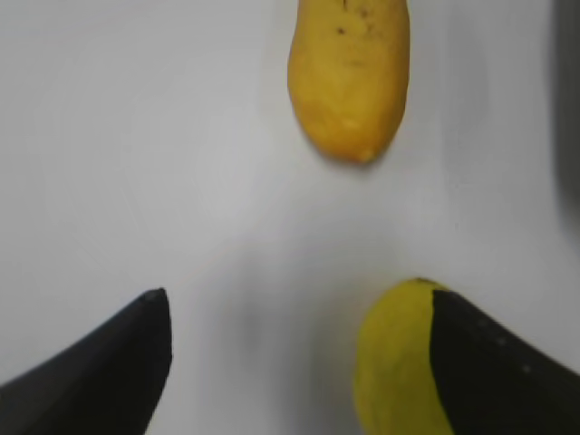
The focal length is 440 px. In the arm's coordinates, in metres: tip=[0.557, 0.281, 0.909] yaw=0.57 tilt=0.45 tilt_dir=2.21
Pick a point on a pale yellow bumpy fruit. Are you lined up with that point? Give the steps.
Pale yellow bumpy fruit: pixel (351, 44)
Spot straight below the gripper: (302, 280)
Error right in the picture: about 0.021 m
Error up in the picture: about 0.109 m
Picture right, in the arm's axes = (cos(yaw), sin(yaw)) = (cos(0.57), sin(0.57)) = (0.842, 0.540)
Picture up, in the arm's axes = (-sin(yaw), cos(yaw)) = (-0.540, 0.842)
Move = error right * picture right + error up * picture up = 0.021 * (0.842, 0.540) + 0.109 * (-0.540, 0.842) = (-0.041, 0.103) m
Target = tip + move = (0.557, 0.281) + (-0.041, 0.103) = (0.516, 0.384) m
Length of the move = sqrt((-0.041)^2 + 0.103^2) = 0.111 m
Lined up (within 0.02 m)? 0.111 >= 0.02, so no
